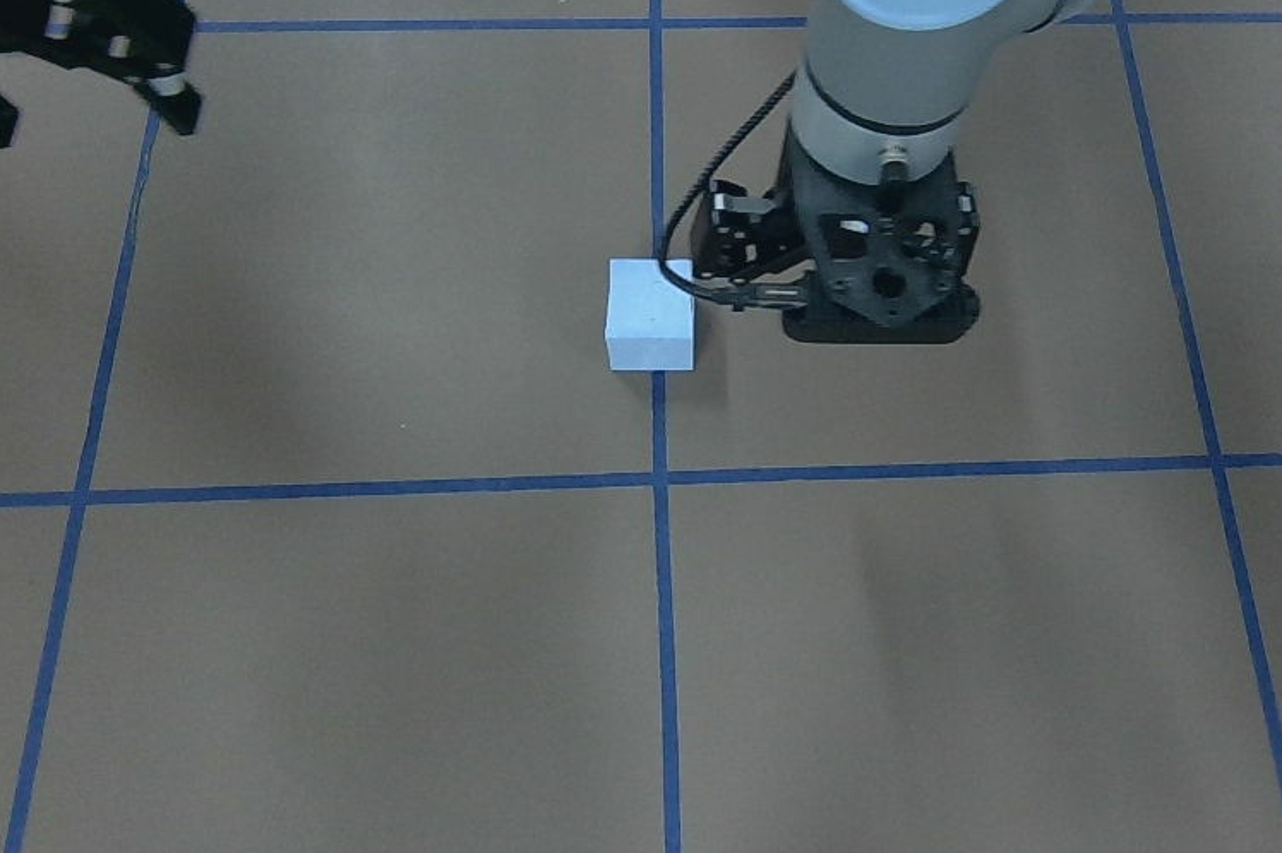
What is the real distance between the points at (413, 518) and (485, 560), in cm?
5.8
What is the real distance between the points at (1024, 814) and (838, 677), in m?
0.143
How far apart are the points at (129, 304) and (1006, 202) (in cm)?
67.1
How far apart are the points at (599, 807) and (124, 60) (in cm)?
51.7
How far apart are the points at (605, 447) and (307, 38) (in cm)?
43.4
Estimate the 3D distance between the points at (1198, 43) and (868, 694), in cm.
62.3
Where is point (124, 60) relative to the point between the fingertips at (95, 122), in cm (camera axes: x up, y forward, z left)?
1.5, -5.8, -4.3
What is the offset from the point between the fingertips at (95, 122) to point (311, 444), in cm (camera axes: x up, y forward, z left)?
-17.4, 30.1, 1.2
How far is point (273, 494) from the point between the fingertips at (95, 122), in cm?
35.1
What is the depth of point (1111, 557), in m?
0.825
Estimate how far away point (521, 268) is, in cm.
89.4
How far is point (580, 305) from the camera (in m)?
0.881
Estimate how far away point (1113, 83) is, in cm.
99.7
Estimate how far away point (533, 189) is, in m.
0.926
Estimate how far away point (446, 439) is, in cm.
84.1
